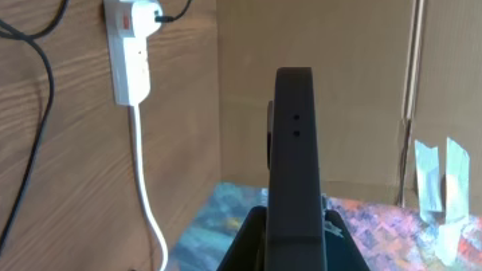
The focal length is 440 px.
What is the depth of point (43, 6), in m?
0.470
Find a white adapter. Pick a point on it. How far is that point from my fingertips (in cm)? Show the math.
Where the fingertips would meet: at (296, 227), depth ≈ 9.5 cm
White adapter: at (133, 11), depth ≈ 55.5 cm
Ahead = object depth − fingertip depth = 55.5 − 9.5 = 46.0 cm
Right of the fingertips ≈ -21.2 cm
Down from the fingertips ≈ -11.2 cm
Total distance = √(ahead² + right² + down²) = √(46.0² + (-21.2)² + (-11.2)²) = 51.9 cm
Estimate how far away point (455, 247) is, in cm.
104.5
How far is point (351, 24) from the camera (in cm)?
93.9
